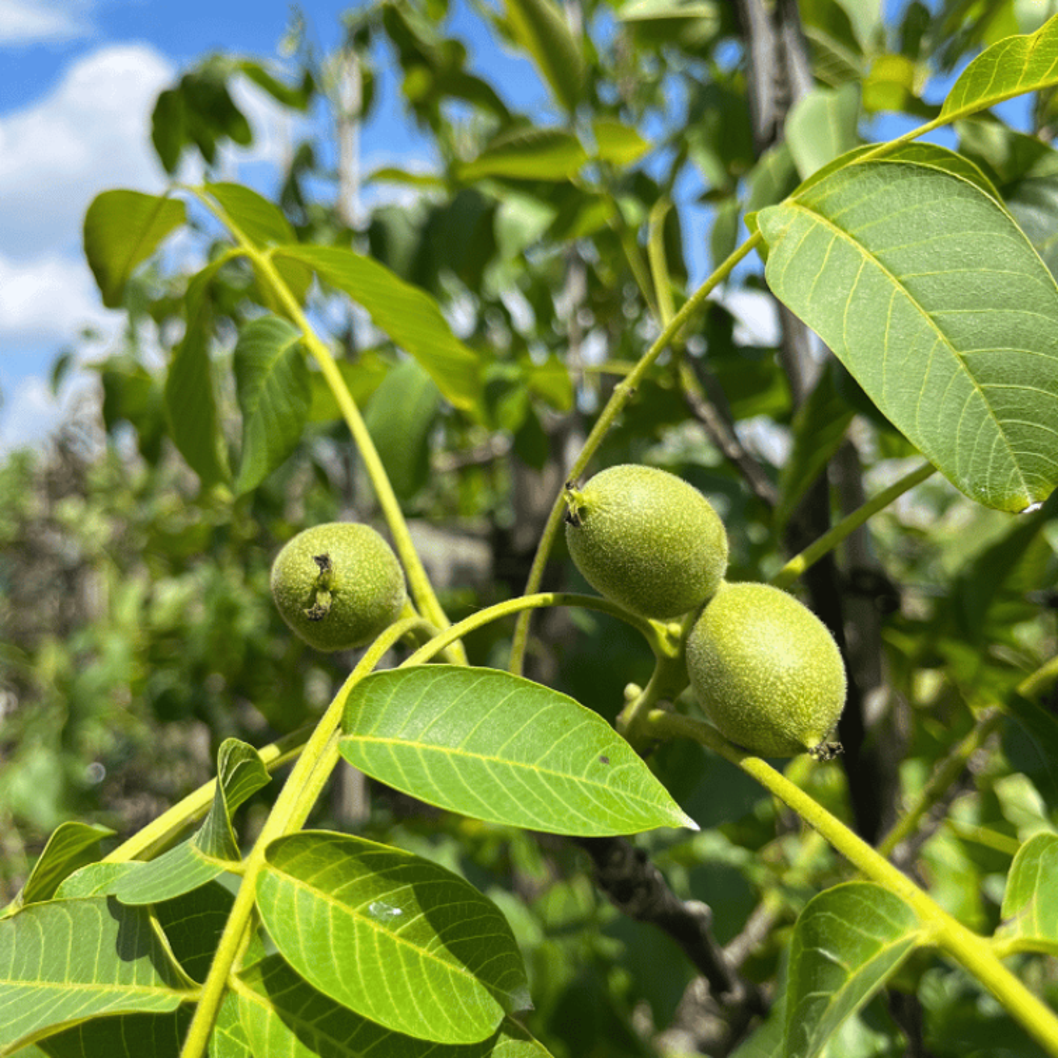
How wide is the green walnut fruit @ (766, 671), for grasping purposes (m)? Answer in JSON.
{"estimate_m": 0.031}
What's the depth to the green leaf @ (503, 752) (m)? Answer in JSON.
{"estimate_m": 0.264}
